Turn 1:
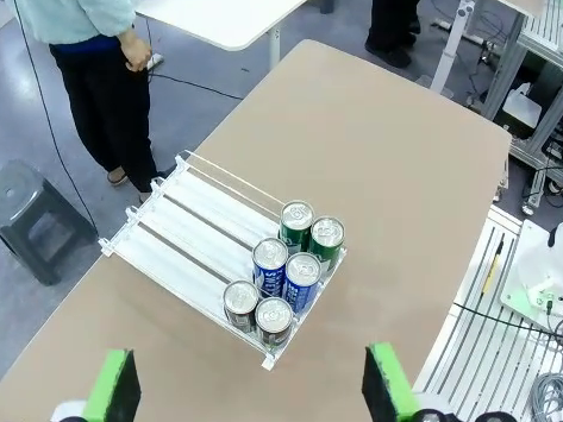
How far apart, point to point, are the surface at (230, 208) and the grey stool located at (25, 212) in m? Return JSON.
{"result_m": 0.98}
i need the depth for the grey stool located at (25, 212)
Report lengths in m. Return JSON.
{"result_m": 1.35}
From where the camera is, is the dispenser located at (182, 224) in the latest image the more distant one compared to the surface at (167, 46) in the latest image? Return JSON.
{"result": false}
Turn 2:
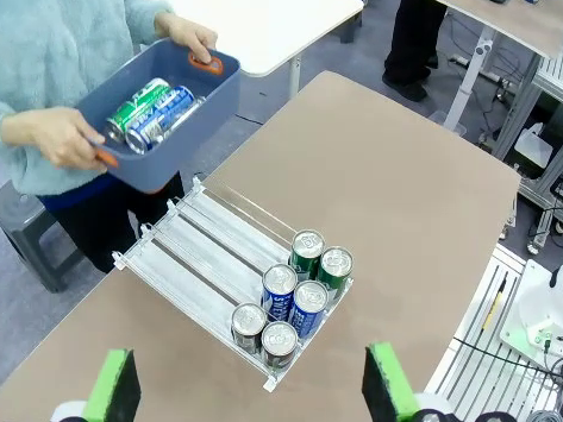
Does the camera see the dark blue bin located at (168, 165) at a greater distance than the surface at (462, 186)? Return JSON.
{"result": false}
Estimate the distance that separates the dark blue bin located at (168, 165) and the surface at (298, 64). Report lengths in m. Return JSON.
{"result_m": 0.88}
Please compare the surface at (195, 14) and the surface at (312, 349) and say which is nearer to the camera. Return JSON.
{"result": "surface at (312, 349)"}
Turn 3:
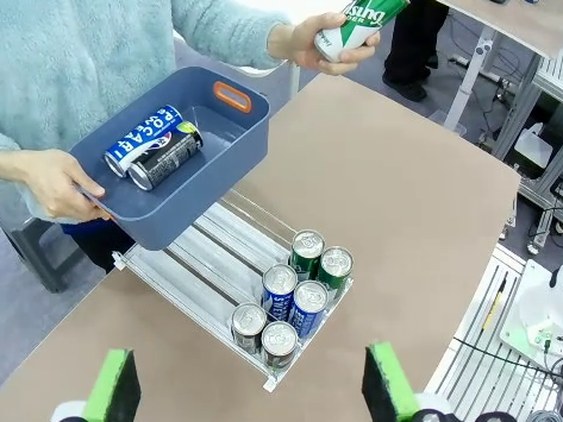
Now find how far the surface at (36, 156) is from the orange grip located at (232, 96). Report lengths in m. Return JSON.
{"result_m": 0.32}
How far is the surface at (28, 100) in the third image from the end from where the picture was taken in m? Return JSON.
{"result_m": 2.19}
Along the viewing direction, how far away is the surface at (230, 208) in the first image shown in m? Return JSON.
{"result_m": 0.81}
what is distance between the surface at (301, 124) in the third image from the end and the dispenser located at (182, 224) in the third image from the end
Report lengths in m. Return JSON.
{"result_m": 0.35}
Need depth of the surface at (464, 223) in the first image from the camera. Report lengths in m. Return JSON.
{"result_m": 0.82}
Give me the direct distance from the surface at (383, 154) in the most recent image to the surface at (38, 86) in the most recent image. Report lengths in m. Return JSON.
{"result_m": 0.73}
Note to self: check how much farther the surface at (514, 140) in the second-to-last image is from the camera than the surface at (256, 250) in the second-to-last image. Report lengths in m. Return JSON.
{"result_m": 1.02}
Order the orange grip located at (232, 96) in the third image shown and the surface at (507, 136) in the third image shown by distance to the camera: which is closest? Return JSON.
{"result": "orange grip located at (232, 96) in the third image shown"}
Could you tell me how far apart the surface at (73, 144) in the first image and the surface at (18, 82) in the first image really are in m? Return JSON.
{"result_m": 0.79}
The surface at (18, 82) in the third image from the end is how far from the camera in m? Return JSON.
{"result_m": 2.28}
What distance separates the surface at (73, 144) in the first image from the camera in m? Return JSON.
{"result_m": 2.03}
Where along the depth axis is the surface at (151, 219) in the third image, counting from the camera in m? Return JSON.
{"result_m": 0.54}
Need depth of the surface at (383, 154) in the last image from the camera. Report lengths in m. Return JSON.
{"result_m": 0.97}
